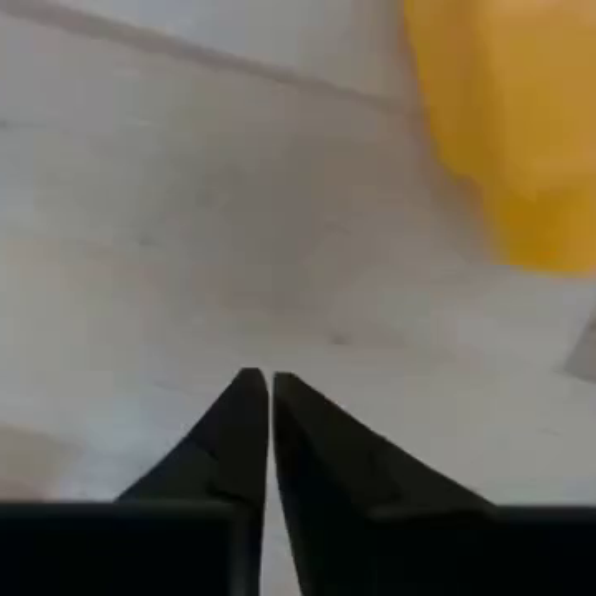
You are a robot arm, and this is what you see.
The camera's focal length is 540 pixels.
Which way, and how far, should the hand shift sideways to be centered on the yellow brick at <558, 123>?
3.5 centimetres right
